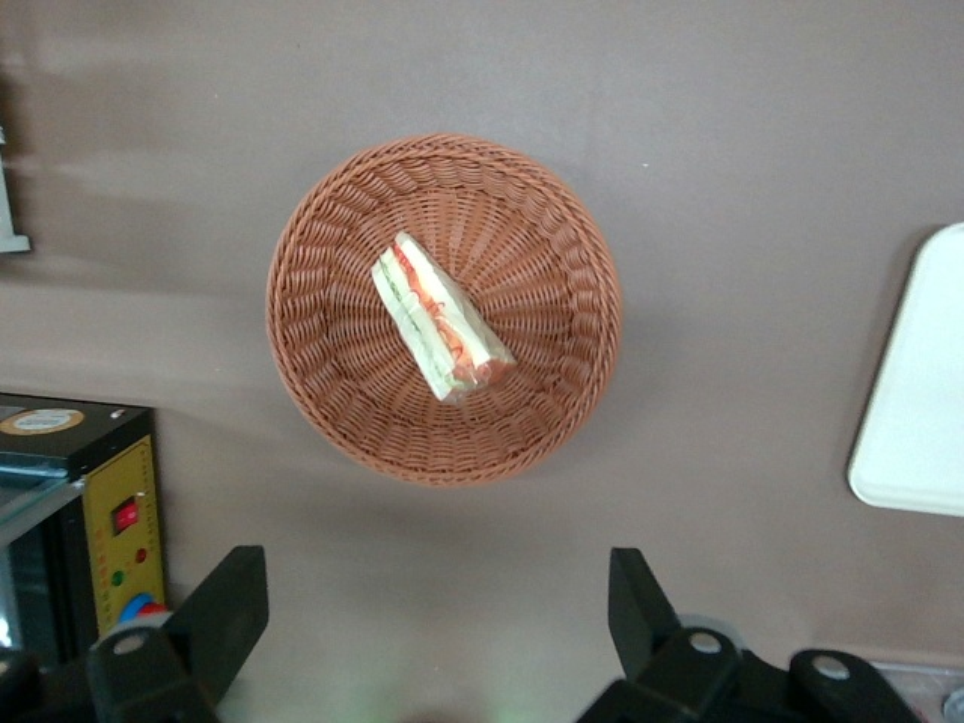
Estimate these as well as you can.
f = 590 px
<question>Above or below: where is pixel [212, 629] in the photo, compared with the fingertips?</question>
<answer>Below</answer>
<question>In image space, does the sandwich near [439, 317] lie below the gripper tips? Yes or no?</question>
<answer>No</answer>
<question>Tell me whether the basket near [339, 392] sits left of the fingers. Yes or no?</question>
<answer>Yes</answer>
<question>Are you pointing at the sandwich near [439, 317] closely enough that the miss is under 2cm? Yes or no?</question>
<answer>No</answer>
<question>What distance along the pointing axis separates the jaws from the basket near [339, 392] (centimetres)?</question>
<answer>37.1</answer>
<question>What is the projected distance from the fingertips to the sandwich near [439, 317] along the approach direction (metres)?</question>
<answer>0.284</answer>
